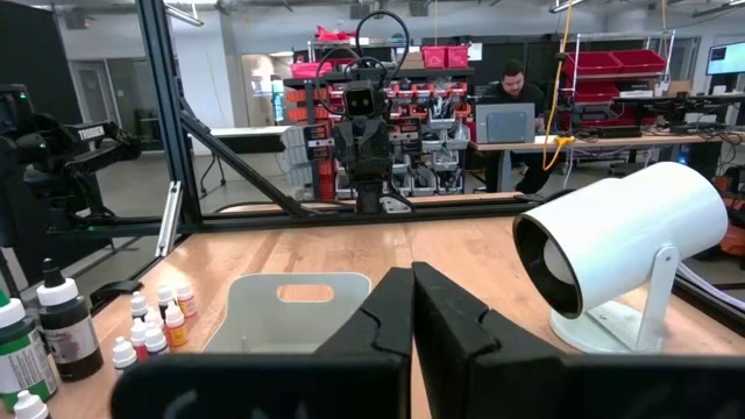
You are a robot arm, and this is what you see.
After a top-bottom mirror of this image, would the white cap seen at (29, 400) sit in the right or left half?
=> left
Which side of the bottle seen at (65, 320) would you tap to send it toward the middle of the picture, right or left?
=> left
